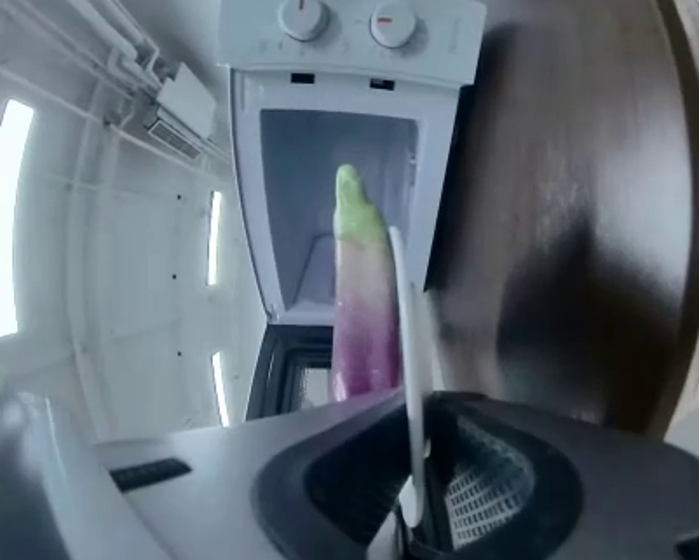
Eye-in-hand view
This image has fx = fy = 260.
* **the eggplant at [365, 293] camera distance:** 5.3 inches
* **farther item, the spot at pixel [553, 178] vs the spot at pixel [527, 276]:** the spot at pixel [527, 276]
* **measured depth of the spot at pixel [182, 229]:** 135.7 inches
* **the spot at pixel [217, 379] ↔ the eggplant at [365, 293] distance:** 185.3 inches
* **dist the spot at pixel [182, 229] to the spot at pixel [553, 178]:** 163.4 inches
* **estimated depth of the spot at pixel [349, 407]:** 3.6 inches
